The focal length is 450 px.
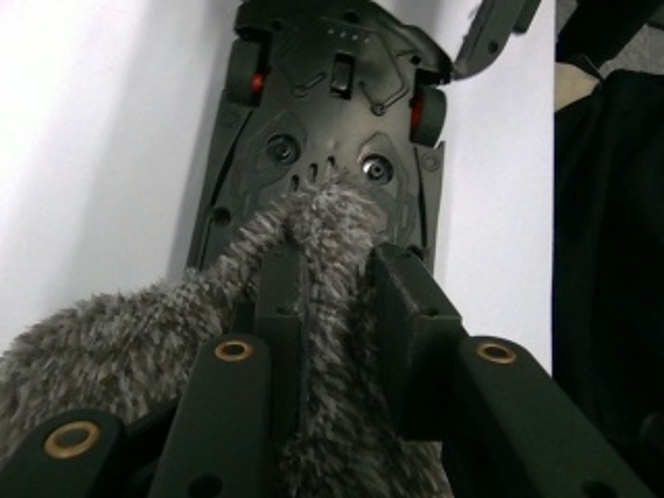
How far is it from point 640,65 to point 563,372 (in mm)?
1183

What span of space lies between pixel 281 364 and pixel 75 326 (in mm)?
45

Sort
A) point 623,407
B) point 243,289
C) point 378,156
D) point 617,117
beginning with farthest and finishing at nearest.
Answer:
point 617,117 > point 623,407 > point 378,156 > point 243,289

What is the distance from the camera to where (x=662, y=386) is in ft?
0.721

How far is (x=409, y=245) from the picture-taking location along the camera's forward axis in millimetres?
115

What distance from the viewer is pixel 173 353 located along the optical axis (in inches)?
3.48

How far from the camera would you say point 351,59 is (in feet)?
0.456

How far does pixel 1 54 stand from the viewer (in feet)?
0.481

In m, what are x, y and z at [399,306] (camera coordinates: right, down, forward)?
(0.012, 0.010, 0.081)

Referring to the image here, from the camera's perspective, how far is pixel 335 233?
9.6cm

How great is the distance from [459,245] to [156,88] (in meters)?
0.123

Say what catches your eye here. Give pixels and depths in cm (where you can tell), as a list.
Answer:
- grey furry cloth (200,333)
- upturned toy car (328,115): 13.4 cm

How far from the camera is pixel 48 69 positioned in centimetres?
14.9

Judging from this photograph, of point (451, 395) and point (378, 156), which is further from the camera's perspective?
point (378, 156)

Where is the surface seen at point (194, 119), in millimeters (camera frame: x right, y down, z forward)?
(-49, -46, 157)

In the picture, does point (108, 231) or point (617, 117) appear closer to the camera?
point (108, 231)

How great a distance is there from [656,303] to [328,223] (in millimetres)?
201

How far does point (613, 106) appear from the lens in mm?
302
